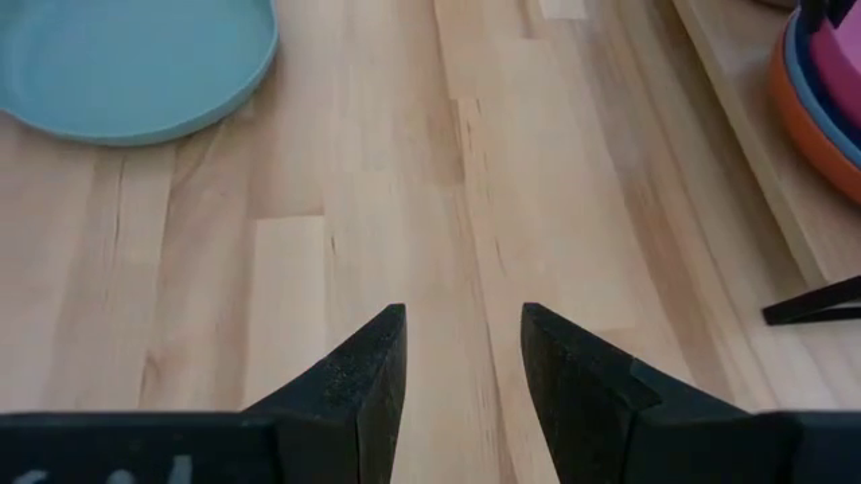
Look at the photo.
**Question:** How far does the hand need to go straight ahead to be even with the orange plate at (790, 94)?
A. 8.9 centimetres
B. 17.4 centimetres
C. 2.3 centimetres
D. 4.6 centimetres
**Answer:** B

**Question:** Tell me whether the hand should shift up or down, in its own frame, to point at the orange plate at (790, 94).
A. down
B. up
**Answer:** B

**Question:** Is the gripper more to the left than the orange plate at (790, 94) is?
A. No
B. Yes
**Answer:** B

